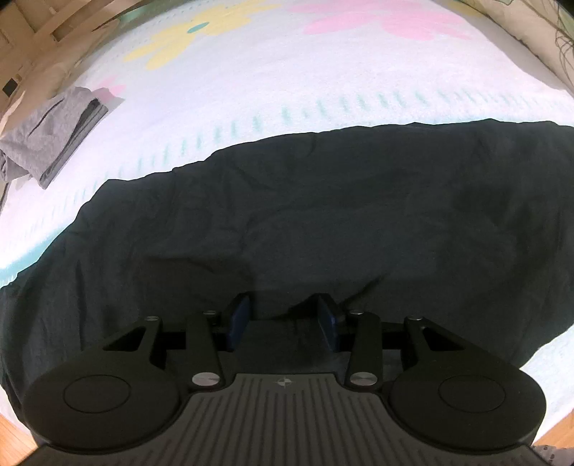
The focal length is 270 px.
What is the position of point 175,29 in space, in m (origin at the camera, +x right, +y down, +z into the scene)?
(-0.251, -0.488, 0.440)

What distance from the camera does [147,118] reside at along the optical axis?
0.964 feet

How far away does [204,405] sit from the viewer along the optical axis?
0.052 m

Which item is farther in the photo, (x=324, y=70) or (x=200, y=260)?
(x=324, y=70)

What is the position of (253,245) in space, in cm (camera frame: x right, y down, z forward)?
(-1.9, 0.4, 17.1)

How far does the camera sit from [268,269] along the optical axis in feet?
0.509

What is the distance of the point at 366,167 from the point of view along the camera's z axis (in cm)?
18.3

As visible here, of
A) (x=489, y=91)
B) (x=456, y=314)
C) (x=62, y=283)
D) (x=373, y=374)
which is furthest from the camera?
(x=489, y=91)

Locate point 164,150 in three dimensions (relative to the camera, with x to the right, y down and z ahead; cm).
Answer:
(-12.7, -9.5, 25.6)

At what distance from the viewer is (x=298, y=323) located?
14.7 cm

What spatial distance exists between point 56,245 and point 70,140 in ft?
0.756

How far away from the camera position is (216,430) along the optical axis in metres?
0.046

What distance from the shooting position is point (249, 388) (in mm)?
60

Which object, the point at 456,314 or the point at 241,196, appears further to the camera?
the point at 241,196

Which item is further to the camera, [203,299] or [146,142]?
[146,142]

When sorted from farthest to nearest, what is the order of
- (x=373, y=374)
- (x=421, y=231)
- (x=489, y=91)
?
(x=489, y=91), (x=421, y=231), (x=373, y=374)

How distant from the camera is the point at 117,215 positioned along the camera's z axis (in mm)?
199

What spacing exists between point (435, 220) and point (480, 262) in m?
0.042

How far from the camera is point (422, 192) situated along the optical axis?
167 mm

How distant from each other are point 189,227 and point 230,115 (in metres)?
0.139

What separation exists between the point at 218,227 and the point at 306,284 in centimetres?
7.5

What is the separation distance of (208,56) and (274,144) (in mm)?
269

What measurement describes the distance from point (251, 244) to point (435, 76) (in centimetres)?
27.8
